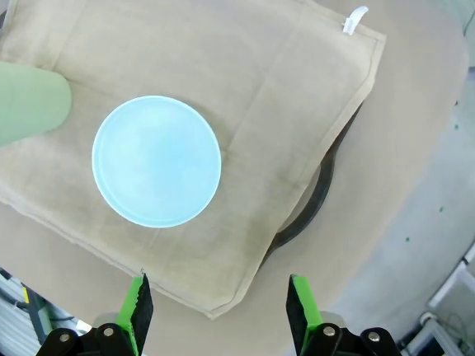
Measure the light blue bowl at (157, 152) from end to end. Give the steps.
Real size ~ 11.3 cm
Edges: (156, 96), (156, 227)
Size in pixels = 227 - 96 = 131 px
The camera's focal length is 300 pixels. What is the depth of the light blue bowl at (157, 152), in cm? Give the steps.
Depth = focal length * real size / size in pixels = 300 * 11.3 / 131 = 25.9 cm
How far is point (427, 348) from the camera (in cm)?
119.9
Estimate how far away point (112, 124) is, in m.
0.24
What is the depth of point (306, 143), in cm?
27.2
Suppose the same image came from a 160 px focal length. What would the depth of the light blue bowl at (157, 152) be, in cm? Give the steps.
Depth = focal length * real size / size in pixels = 160 * 11.3 / 131 = 13.8 cm
